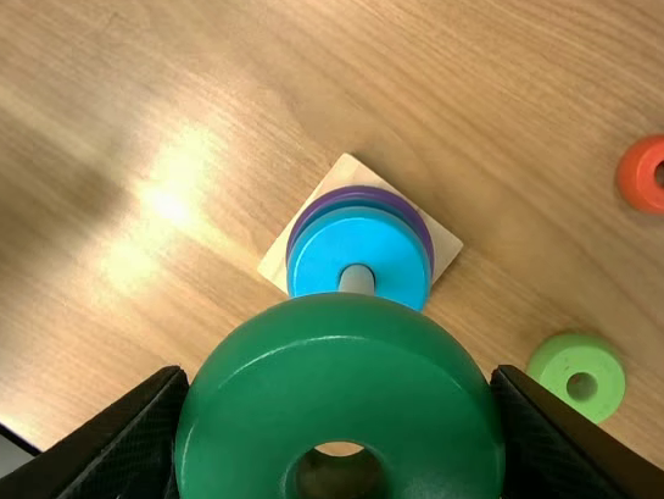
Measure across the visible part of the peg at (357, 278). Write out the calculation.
Actual size ≈ 1.4 cm
Edges: (340, 276), (374, 281)
Apparent size = √((374 - 340)² + (281 - 276)²) = 34 px
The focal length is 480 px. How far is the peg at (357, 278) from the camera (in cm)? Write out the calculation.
Distance from the camera = focal length · actual size / apparent size = 480 · 1.4 / 34 = 19.8 cm
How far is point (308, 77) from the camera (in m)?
0.274
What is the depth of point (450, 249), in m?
0.260
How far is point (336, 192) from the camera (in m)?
0.248
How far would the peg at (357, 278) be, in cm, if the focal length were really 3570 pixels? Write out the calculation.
Distance from the camera = focal length · actual size / apparent size = 3570 · 1.4 / 34 = 147.0 cm
